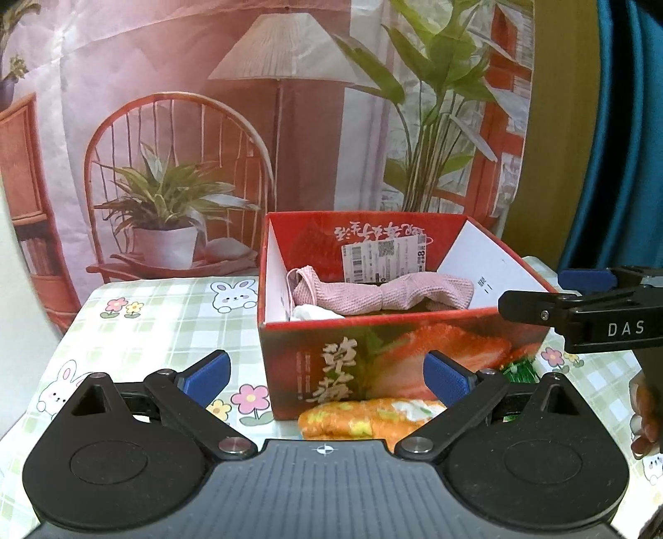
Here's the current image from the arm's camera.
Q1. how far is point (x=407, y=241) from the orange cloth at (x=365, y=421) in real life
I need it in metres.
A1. 0.300 m

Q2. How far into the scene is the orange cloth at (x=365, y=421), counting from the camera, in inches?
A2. 8.0 in

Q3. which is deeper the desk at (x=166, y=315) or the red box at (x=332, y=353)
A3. the desk

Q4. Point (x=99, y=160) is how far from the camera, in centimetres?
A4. 44.1 cm

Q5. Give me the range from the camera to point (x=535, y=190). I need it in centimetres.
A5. 60.4 cm

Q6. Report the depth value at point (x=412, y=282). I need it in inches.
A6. 16.3 in

